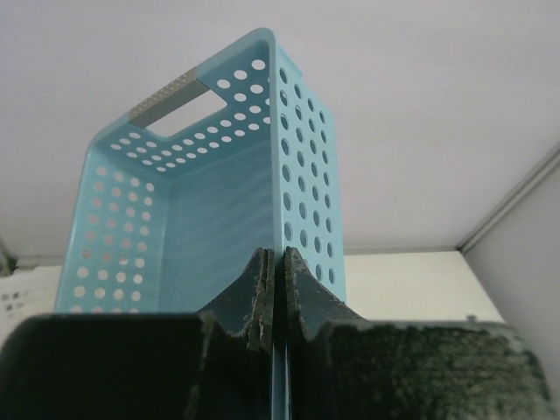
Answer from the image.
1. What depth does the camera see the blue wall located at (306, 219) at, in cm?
17.4 centimetres.
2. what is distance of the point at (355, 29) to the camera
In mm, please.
494 millimetres.
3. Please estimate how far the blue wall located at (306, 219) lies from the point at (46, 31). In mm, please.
449 millimetres.
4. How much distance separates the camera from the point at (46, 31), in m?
0.418 metres.
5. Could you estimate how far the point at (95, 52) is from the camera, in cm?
44.6 centimetres.
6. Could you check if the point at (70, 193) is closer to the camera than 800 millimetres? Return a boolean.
True
